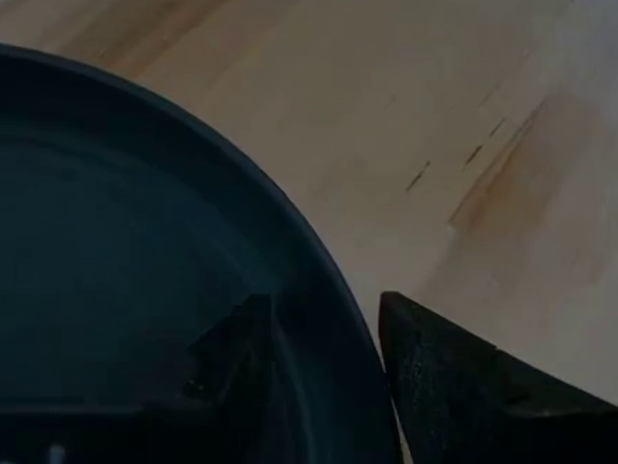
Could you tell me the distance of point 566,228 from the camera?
15.3 centimetres

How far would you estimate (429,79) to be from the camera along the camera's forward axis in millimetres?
163

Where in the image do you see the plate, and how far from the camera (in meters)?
[48, 260], 0.119 meters

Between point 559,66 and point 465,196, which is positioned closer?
point 465,196

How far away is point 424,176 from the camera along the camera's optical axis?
15.1 centimetres

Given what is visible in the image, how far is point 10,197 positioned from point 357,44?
0.400ft

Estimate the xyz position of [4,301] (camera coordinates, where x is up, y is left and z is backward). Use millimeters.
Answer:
(-18, 80, -116)

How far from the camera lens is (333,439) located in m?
0.11

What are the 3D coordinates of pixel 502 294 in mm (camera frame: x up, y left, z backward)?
(-19, -59, -142)

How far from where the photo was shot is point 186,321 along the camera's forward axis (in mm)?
120

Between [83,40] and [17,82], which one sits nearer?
[17,82]

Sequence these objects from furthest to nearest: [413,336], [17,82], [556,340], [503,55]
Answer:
[503,55], [556,340], [17,82], [413,336]

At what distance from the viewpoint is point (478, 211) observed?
15.0cm

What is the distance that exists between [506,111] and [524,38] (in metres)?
0.04

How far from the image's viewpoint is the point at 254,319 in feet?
0.29

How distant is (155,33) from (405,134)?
0.297 ft

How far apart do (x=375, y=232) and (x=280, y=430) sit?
0.06 m

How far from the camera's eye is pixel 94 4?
0.15m
